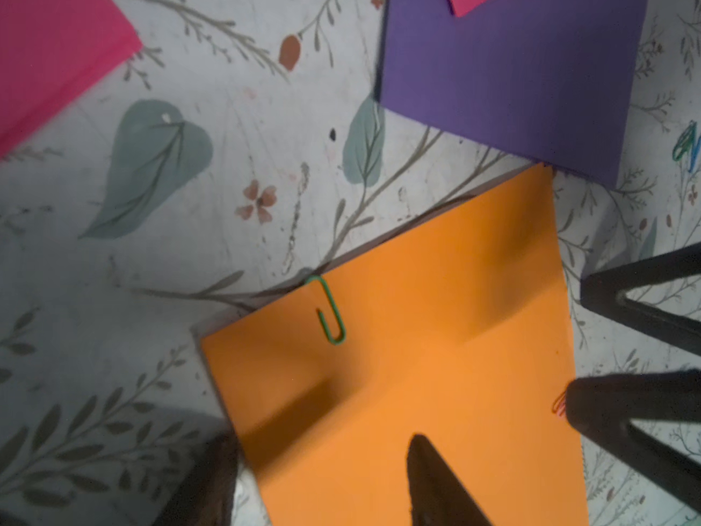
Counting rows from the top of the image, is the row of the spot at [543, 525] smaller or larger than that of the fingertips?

larger

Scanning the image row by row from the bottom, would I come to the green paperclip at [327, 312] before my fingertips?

no

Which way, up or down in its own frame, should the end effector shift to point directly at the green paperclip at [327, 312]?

up

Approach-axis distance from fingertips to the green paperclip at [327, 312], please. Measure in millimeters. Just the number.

26

